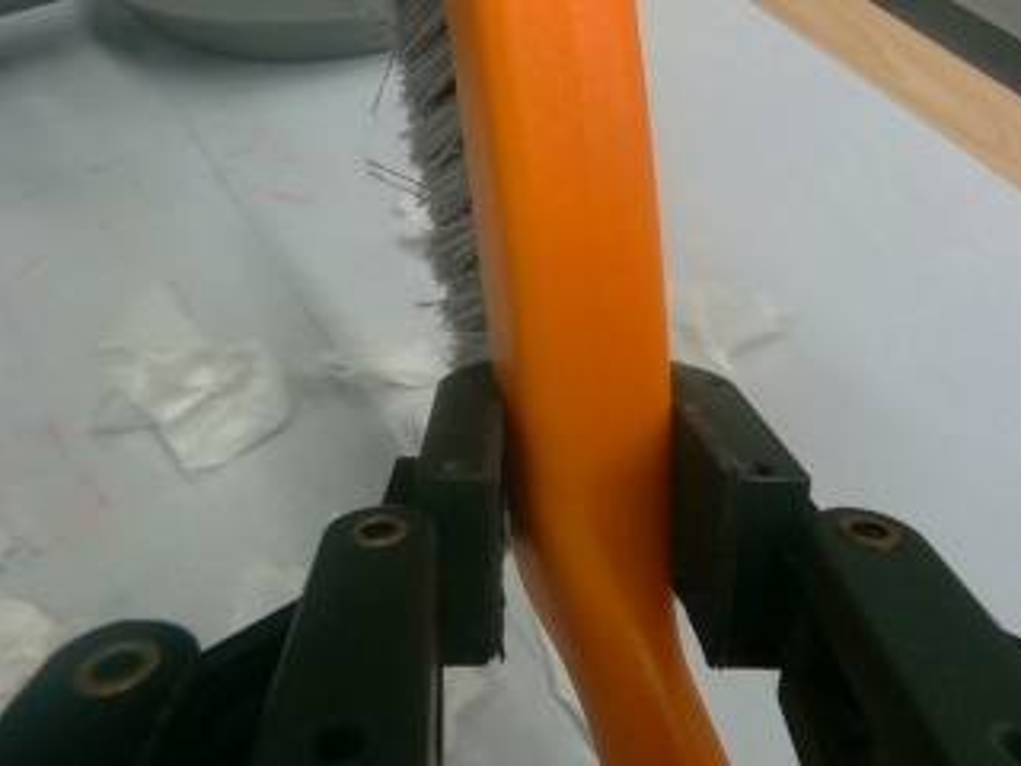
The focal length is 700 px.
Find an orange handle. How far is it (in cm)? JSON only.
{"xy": [547, 55], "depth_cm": 7.9}
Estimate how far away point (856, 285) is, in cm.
27.8
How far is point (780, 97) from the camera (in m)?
0.34
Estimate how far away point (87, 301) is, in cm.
25.7
